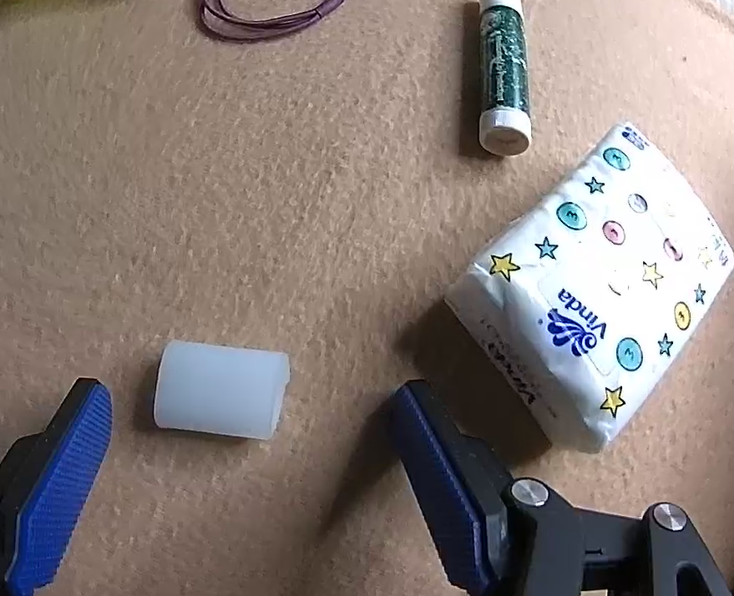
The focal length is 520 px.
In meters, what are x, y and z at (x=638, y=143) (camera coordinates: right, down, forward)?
(0.078, -0.040, 0.126)

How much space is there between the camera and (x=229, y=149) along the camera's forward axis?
0.463 feet

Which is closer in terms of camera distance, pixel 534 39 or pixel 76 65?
pixel 76 65

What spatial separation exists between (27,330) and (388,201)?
0.11m

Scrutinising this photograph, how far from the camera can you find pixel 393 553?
4.67 inches

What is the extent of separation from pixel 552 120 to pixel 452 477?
4.74 inches

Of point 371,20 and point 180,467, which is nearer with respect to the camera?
point 180,467

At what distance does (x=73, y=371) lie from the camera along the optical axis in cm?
12.0

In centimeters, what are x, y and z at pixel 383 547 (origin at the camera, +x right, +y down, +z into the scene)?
(0.7, 6.2, 11.9)

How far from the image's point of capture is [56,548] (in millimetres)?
72

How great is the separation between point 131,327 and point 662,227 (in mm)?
142

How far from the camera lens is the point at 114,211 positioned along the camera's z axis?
5.22 inches

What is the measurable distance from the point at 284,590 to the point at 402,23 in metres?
0.18

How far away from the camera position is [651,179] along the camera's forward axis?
0.12 meters

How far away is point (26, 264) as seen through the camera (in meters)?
0.12

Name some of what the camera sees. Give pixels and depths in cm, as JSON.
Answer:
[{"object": "white tissue pack", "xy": [603, 293], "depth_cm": 11.1}]

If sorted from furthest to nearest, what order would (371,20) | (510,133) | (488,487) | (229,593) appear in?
(371,20), (510,133), (229,593), (488,487)

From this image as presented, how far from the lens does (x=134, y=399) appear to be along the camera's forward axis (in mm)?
121
